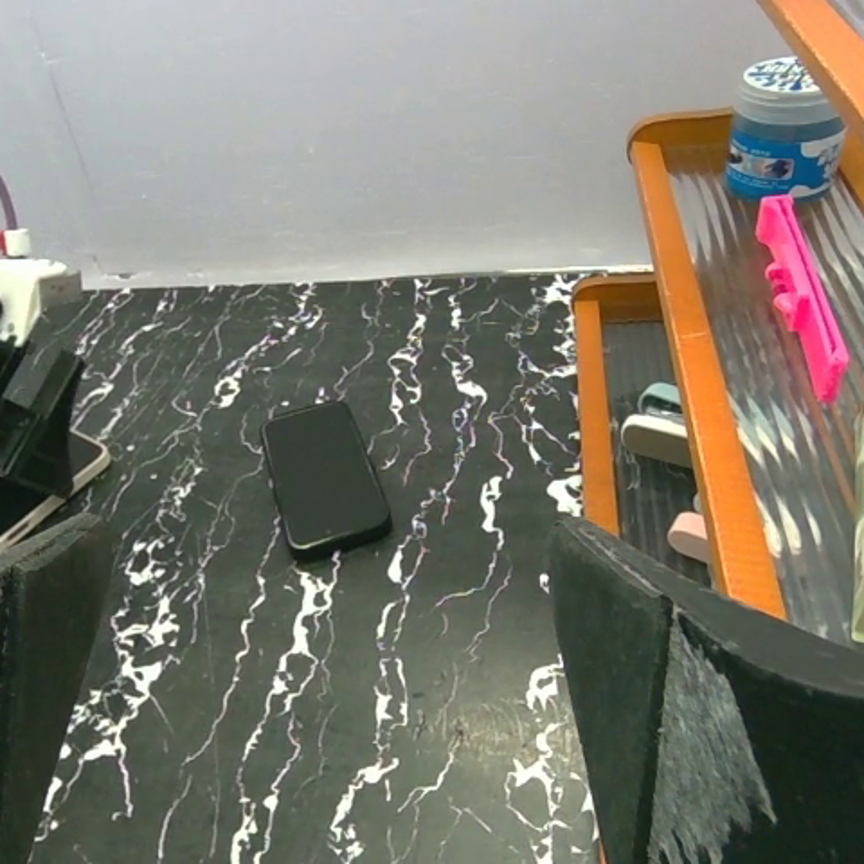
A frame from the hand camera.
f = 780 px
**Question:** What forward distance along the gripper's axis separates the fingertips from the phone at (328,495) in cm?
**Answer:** 25.0 cm.

